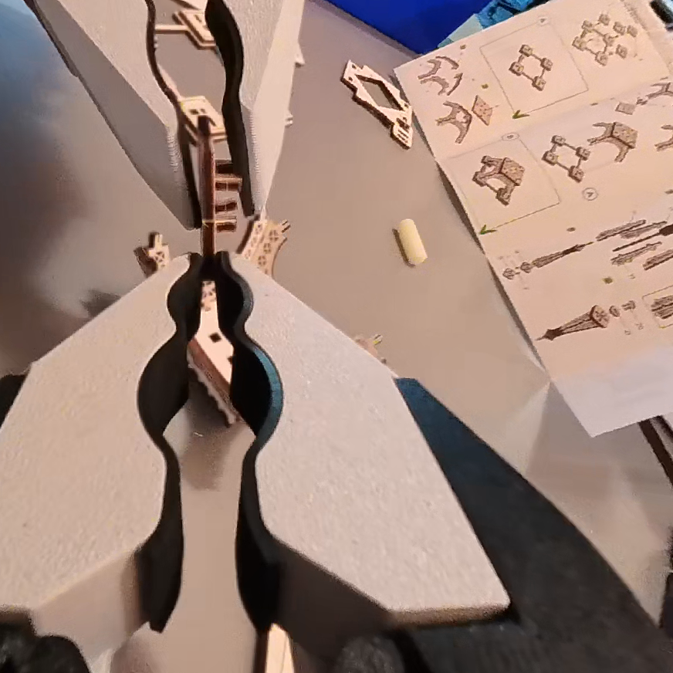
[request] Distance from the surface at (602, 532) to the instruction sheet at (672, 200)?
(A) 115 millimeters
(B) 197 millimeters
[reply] B
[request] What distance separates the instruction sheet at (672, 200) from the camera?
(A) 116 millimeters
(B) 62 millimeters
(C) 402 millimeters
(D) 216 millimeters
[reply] C
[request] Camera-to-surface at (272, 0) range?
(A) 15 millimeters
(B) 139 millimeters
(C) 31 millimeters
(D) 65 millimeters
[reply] B
